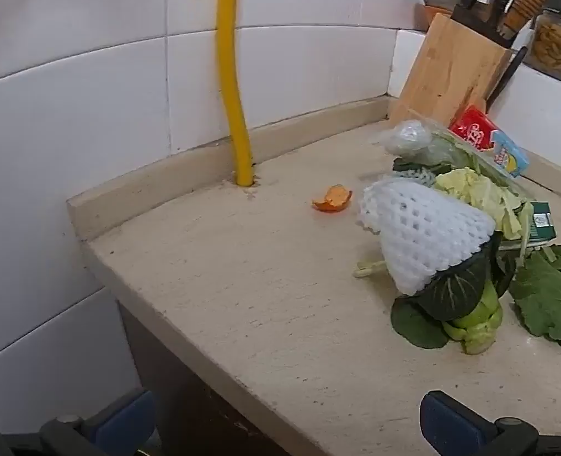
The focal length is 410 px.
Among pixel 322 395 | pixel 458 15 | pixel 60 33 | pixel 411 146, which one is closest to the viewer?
pixel 322 395

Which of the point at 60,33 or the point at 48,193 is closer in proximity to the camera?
the point at 60,33

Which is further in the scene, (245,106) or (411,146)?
(245,106)

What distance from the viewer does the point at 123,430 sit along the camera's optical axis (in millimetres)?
107

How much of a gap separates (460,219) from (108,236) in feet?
0.979

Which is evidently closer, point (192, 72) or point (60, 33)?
point (60, 33)

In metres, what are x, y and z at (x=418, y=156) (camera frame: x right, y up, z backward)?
(0.136, 0.074, -0.392)

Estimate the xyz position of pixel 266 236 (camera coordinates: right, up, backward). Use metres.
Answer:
(-0.012, -0.008, -0.374)

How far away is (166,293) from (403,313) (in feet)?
0.593

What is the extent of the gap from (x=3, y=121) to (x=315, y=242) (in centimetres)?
29.0

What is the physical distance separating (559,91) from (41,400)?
2.643 feet

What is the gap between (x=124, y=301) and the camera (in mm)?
331

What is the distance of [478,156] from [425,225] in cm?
18.7

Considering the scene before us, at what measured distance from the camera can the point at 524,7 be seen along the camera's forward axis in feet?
1.271

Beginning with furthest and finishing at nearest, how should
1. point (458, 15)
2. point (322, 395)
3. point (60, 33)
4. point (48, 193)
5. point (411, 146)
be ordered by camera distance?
1. point (458, 15)
2. point (411, 146)
3. point (48, 193)
4. point (60, 33)
5. point (322, 395)

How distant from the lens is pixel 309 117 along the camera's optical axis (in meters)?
0.549

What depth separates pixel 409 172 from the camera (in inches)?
15.86

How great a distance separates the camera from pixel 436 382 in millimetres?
248

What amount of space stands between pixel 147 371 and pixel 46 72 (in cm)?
37.3

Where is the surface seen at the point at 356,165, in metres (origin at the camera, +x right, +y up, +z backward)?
(0.095, 0.080, -0.516)

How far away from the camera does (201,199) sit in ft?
1.385

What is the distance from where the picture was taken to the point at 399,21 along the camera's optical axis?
62.3 centimetres

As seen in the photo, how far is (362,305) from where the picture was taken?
30.7 cm
